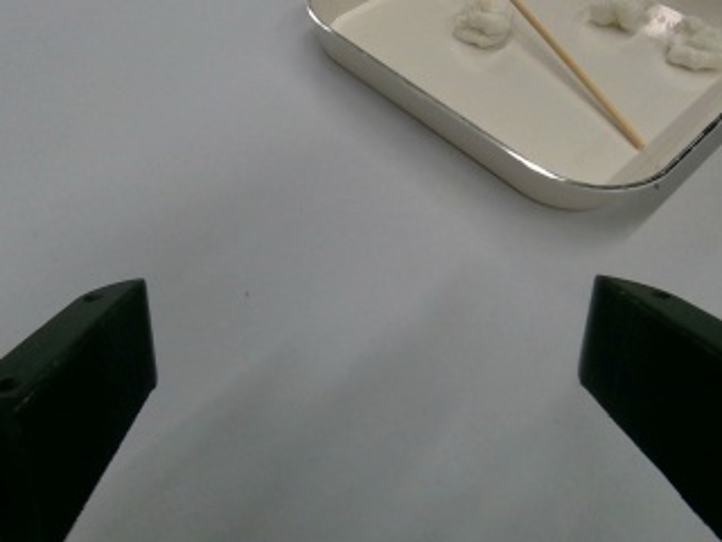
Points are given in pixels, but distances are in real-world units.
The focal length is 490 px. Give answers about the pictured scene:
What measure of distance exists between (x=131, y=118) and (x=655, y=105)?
0.20m

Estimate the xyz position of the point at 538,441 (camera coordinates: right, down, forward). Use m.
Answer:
(0.044, 0.042, 0.126)

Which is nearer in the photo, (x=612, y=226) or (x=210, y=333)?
(x=210, y=333)

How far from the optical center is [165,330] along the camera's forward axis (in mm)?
132

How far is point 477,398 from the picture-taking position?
0.13m

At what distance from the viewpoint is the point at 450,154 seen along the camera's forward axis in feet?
0.58

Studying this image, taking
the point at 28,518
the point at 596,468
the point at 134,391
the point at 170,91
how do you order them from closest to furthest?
the point at 28,518
the point at 134,391
the point at 596,468
the point at 170,91

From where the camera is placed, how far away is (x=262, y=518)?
0.361 feet

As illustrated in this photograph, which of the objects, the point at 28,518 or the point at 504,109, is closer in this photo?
the point at 28,518

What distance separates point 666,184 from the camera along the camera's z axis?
0.578 feet

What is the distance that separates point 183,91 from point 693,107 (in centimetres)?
19.4

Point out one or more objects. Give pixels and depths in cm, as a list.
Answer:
- tray (515, 159): 15.2 cm
- wooden stick (578, 73): 19.7 cm

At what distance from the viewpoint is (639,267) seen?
6.17 inches

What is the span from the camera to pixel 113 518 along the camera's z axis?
0.11 m

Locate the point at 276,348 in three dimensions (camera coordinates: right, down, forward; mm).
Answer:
(-23, 21, 132)

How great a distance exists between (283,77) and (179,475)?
0.15 m

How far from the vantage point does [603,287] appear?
3.58 inches

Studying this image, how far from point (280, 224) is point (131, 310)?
7.7cm
